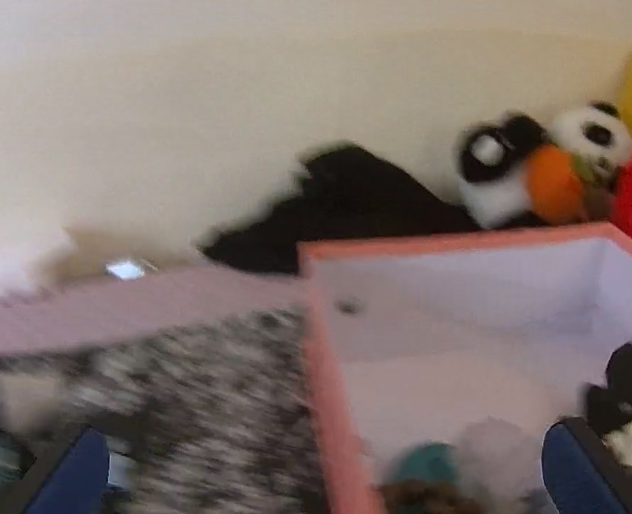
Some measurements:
(1) Which one is less deep in the scene, the spot at pixel <333, 81> or the tabletop located at <202, 468>?
Solution: the tabletop located at <202, 468>
(2) Any idea how far the tabletop located at <202, 468> is from the spot at pixel <630, 221>?
Solution: 51.3 centimetres
(3) In this photo, does the spot at pixel <384, 48> lie less than 46 centimetres from the point the shot was taken from?
Solution: nope
(4) How distant is the spot at pixel <196, 282> from the spot at pixel <333, 81>?
Solution: 35.6 centimetres
(5) State how much farther from the camera the spot at pixel <340, 140> is than the spot at pixel <196, 282>.
Solution: 14.3 centimetres
(6) Give me the depth of the spot at pixel <95, 225>.
Solution: 71.7 centimetres
(7) Tell me how far into the scene the spot at pixel <630, 221> sits, measured from the camera.
Solution: 48.3 centimetres
